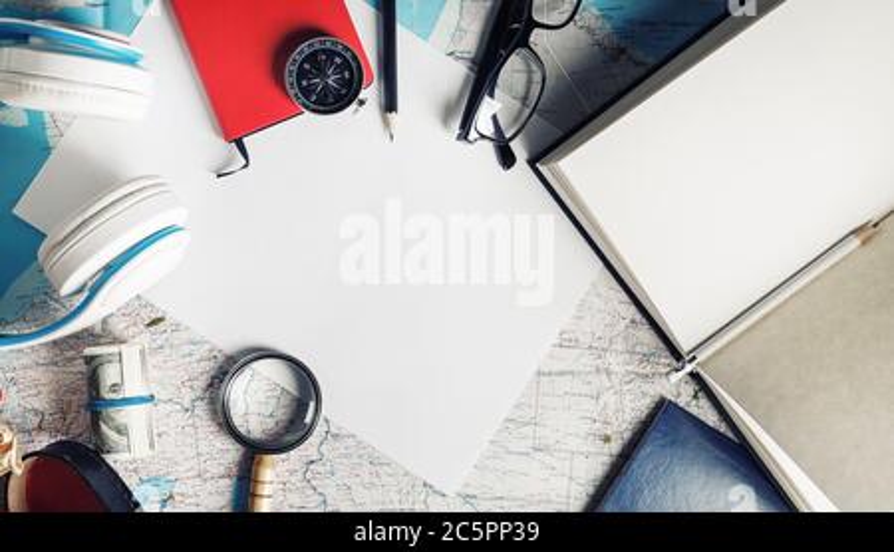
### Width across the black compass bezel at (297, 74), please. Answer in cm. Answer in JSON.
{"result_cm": 4.7}

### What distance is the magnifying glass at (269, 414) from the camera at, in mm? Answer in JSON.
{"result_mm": 799}

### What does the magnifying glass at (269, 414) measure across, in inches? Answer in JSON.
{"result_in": 2.4}

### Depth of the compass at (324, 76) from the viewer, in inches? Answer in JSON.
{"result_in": 29.6}

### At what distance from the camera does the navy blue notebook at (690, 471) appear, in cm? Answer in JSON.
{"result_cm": 81.3}

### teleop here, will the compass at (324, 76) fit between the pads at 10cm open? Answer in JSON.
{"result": true}

